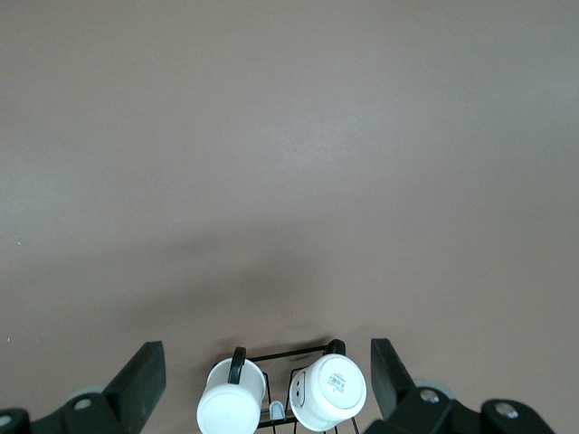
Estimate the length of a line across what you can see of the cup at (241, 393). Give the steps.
Real size ≈ 8.4 cm
Edge pixels: (206, 387), (263, 398)
Size in pixels = √((263 − 206)² + (398 − 387)²) = 58 px
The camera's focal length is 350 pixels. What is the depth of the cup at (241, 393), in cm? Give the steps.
Depth = focal length × real size ÷ size in pixels = 350 × 8.4 ÷ 58 = 50.7 cm
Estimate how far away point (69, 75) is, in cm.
55.3
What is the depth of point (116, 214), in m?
0.584
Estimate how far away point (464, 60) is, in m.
0.571
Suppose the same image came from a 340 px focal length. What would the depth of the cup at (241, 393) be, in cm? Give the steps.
Depth = focal length × real size ÷ size in pixels = 340 × 8.4 ÷ 58 = 49.2 cm
